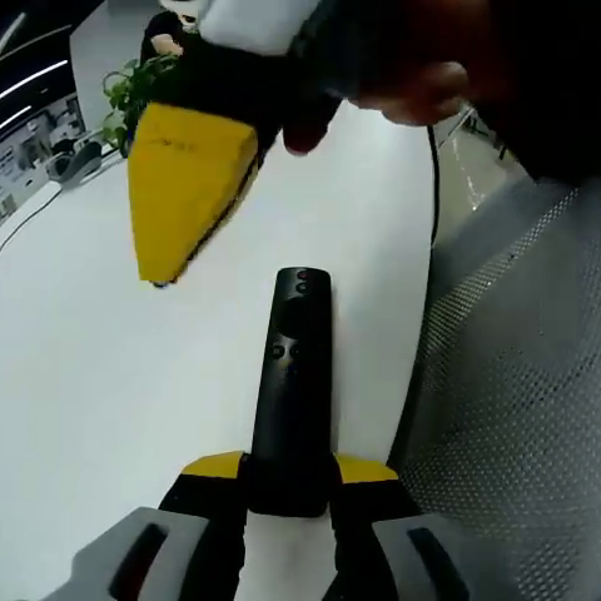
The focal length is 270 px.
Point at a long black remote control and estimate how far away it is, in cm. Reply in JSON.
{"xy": [291, 457], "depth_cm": 10.4}
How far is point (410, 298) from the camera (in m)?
0.181
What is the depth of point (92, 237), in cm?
24.9
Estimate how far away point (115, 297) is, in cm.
18.7
